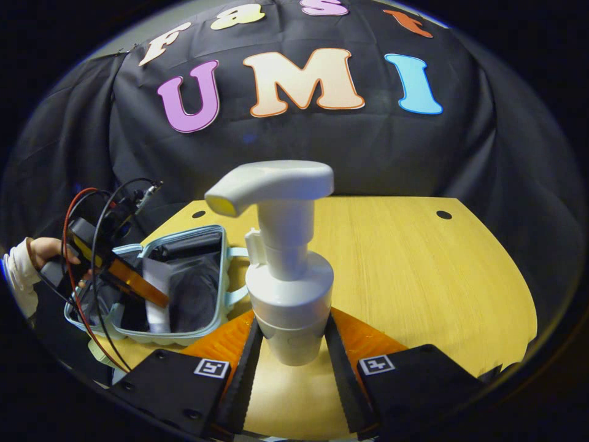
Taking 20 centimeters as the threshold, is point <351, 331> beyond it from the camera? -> No.
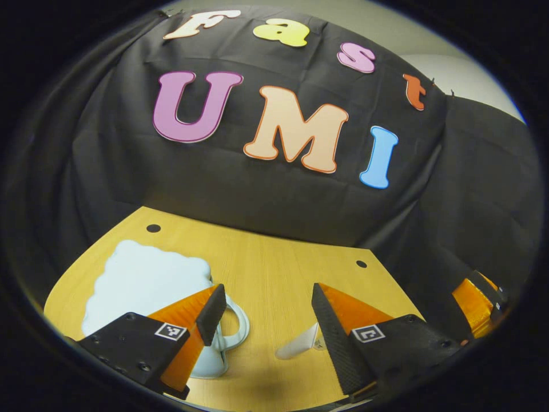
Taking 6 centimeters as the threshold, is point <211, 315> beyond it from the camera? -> Yes.
